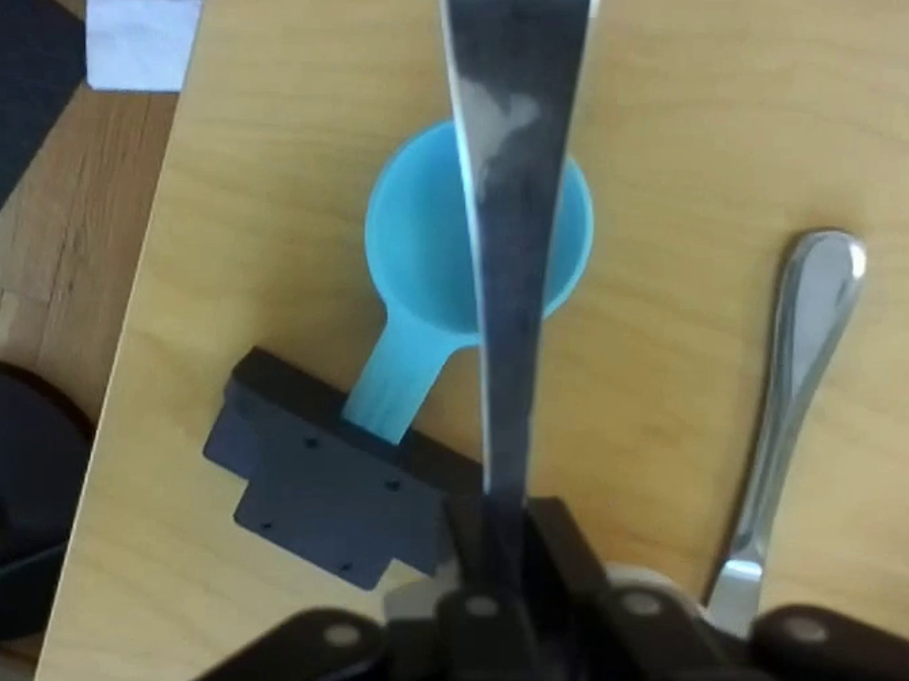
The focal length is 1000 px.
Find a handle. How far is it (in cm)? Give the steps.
Location: (411, 350)
Endpoints: (373, 433), (426, 327)
Size in the image = √((426 − 373)² + (433 − 327)²) = 119 px
Real size ≈ 4.0 cm
Depth = focal length × real size / size in the image = 1000 × 4.0 / 119 = 33.6 cm
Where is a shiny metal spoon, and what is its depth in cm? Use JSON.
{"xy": [828, 255], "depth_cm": 33.6}
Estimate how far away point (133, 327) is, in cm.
37.1
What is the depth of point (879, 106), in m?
0.329
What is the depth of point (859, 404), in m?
0.349
